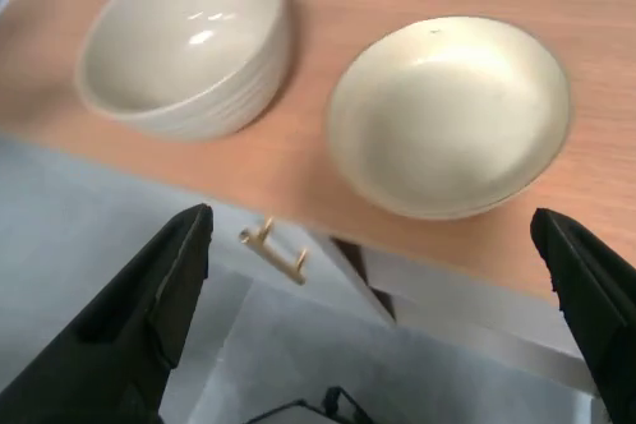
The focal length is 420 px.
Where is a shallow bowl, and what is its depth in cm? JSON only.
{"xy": [448, 115], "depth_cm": 28.6}
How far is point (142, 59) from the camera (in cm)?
31.7
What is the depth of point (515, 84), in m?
0.274
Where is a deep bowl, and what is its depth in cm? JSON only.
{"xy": [180, 58], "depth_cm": 32.6}
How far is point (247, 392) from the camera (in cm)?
104.7
